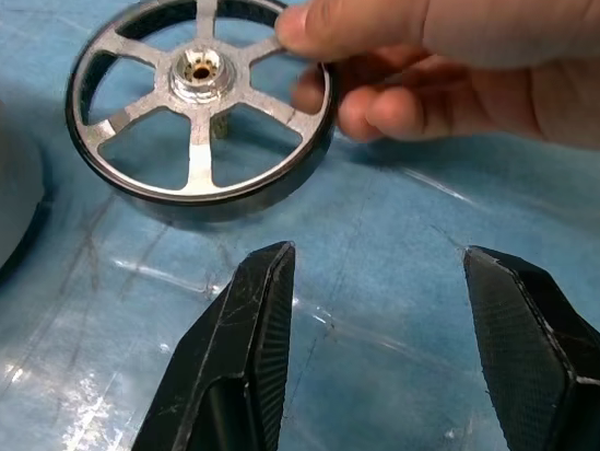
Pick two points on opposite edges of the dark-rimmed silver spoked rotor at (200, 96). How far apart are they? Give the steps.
Actual span ≈ 8.1 cm
Endpoints: (69, 83), (332, 110)
Span in the image = √((332 − 69)² + (110 − 83)²) = 264 px
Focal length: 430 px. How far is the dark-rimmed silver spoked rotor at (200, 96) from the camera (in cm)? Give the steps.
Depth = focal length × actual span / span in the image = 430 × 8.1 / 264 = 13.2 cm
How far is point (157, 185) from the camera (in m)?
0.151
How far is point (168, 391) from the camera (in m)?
0.061
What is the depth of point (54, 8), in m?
0.187
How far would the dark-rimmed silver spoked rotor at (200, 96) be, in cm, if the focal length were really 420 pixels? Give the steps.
Depth = focal length × actual span / span in the image = 420 × 8.1 / 264 = 12.9 cm
